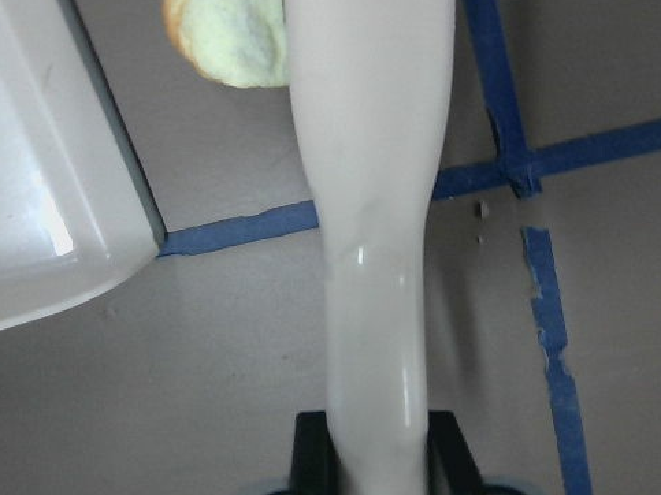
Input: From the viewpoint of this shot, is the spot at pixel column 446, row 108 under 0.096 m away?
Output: no
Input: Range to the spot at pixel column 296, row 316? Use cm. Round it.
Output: 24 cm
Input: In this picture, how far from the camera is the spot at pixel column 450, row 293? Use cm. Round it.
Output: 23 cm
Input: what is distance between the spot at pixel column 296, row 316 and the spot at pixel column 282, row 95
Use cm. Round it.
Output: 8 cm
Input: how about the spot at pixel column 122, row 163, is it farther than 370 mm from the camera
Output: no
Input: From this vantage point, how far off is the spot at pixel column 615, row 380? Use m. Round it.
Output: 0.23 m
